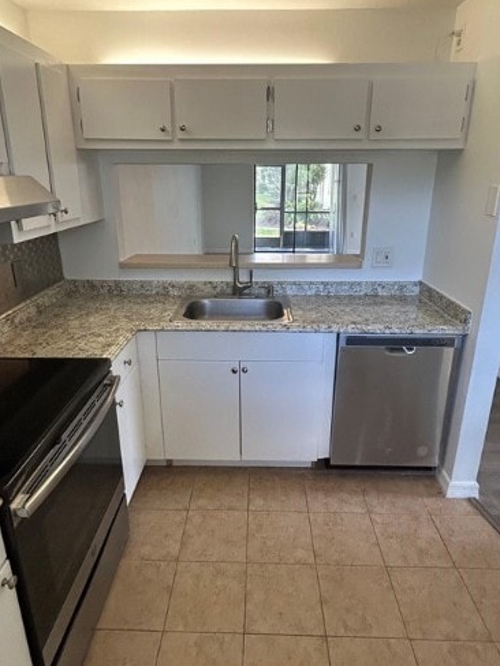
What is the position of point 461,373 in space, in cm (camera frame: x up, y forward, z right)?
(-20, 217, 110)

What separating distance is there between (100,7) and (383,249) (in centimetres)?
207

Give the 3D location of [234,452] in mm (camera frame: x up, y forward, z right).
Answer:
(-683, 2426, -90)

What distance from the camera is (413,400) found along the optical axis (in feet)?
7.41

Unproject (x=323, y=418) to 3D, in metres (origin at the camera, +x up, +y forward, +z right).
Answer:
(-0.47, 2.35, 0.41)

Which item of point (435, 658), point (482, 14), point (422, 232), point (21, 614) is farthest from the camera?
point (422, 232)

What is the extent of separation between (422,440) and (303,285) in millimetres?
1139

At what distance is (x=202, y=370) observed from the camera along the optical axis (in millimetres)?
2254

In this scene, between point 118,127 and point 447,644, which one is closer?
point 447,644

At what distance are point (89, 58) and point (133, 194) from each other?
31.5 inches

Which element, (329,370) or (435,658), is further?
(329,370)

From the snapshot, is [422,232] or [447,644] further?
[422,232]

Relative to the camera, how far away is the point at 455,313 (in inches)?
86.6

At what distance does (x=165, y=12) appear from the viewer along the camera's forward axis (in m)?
2.17

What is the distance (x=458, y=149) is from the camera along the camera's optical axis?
2.15m

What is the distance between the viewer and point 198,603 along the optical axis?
5.71 ft

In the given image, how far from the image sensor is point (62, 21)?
7.20 ft

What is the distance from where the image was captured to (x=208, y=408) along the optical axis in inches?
91.8

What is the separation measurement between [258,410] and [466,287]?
127 centimetres

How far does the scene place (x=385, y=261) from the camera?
2619 millimetres

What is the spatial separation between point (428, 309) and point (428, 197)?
0.69m

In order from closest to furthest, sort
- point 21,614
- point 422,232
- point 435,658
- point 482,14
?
point 21,614 < point 435,658 < point 482,14 < point 422,232

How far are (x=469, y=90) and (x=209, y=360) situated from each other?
6.19 ft
